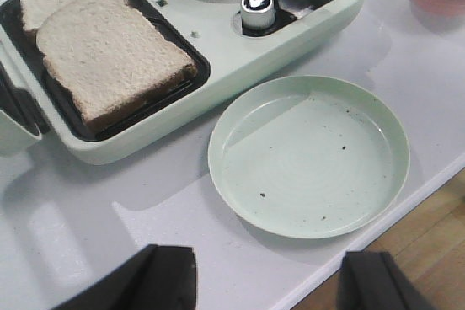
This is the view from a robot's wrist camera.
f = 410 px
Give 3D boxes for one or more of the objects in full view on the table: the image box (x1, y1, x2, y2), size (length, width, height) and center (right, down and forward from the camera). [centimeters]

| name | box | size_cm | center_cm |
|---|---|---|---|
| light green plate | [208, 76, 409, 238] | [17.6, 17.0, 1.8] | [7.1, -0.2, 38.8] |

